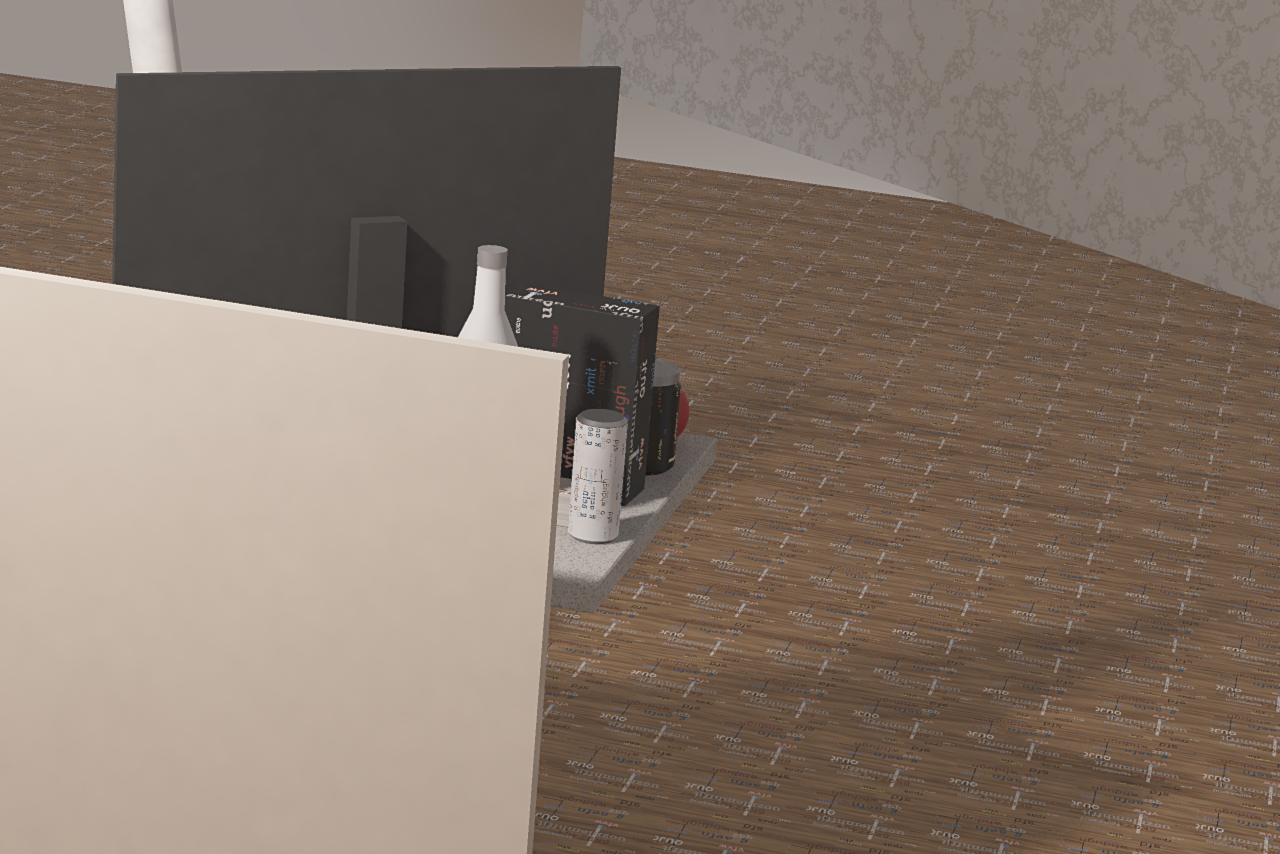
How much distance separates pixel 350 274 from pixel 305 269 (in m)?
0.05

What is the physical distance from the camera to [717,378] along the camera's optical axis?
553.8 centimetres

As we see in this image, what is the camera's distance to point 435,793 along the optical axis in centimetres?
247.1

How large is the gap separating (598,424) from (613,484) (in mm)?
68

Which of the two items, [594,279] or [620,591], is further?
[620,591]

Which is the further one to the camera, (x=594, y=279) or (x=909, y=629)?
(x=909, y=629)

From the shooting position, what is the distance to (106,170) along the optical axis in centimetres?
688.2

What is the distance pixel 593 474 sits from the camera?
8.855ft

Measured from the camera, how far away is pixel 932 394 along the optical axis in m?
5.55

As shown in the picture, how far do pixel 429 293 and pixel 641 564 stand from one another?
1638 millimetres

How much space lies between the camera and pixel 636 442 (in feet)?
9.32

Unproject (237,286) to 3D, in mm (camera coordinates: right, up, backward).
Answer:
(-429, 150, -2784)

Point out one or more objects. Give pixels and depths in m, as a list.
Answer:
- monitor (363, 186): 2.815 m

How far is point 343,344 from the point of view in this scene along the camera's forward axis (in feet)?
7.76

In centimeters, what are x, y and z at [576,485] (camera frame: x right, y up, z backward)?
(-6.6, -6.1, -271.4)

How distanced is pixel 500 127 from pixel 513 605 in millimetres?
685

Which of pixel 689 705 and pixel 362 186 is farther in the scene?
pixel 689 705

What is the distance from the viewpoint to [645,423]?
286.0 cm
